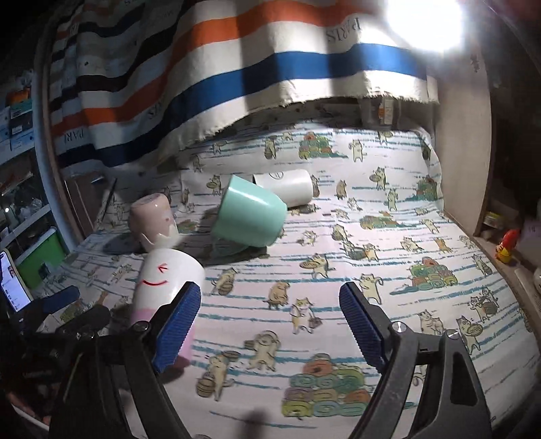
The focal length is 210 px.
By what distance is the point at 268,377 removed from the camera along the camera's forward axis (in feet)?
0.482

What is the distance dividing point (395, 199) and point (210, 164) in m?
0.451

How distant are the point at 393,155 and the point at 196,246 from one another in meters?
0.457

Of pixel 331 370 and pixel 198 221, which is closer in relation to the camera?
pixel 331 370

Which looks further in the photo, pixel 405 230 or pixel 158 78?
pixel 158 78

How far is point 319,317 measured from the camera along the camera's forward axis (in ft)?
0.640

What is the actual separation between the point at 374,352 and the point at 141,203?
392mm

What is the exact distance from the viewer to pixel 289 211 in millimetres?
421

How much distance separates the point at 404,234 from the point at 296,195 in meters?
0.215

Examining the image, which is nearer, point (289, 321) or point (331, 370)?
point (331, 370)

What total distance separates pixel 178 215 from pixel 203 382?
42.0 centimetres

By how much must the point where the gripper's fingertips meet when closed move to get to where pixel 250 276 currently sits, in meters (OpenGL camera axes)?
(-0.027, -0.027, -0.137)

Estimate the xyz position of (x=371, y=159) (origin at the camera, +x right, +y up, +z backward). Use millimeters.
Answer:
(226, 154, -408)

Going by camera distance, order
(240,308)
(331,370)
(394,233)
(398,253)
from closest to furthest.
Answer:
1. (331,370)
2. (240,308)
3. (398,253)
4. (394,233)

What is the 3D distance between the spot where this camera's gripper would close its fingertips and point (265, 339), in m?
0.090

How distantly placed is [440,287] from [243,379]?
0.249 meters

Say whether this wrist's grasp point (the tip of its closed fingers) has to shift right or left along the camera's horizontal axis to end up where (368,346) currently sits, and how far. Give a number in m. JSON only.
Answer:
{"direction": "right", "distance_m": 0.041}

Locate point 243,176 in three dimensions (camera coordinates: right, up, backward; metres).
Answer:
(-0.065, 0.123, -0.485)

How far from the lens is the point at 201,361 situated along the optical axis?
0.541 feet

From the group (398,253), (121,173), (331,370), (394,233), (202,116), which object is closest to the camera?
(331,370)

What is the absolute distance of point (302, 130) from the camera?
1.429ft

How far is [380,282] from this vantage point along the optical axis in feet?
0.729

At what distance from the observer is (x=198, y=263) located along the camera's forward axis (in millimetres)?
208

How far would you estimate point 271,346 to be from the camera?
175 millimetres

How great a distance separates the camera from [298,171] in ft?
1.337

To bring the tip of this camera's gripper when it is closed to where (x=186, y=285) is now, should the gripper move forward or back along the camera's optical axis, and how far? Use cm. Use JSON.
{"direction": "back", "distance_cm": 2.2}

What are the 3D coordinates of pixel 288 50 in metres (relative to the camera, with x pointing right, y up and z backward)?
(0.035, 0.339, -0.285)
